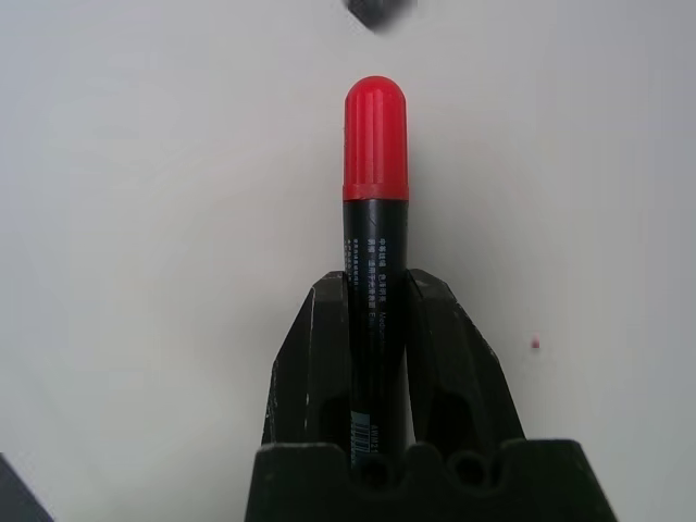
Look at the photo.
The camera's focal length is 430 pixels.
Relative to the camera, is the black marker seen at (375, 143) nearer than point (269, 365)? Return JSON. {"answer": true}
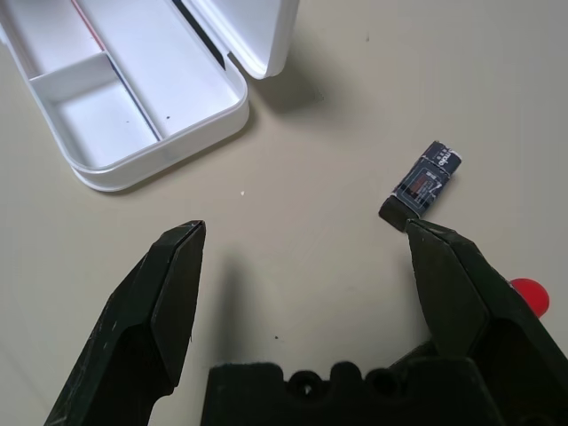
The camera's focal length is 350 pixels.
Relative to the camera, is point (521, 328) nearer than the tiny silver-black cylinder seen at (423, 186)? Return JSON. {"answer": true}
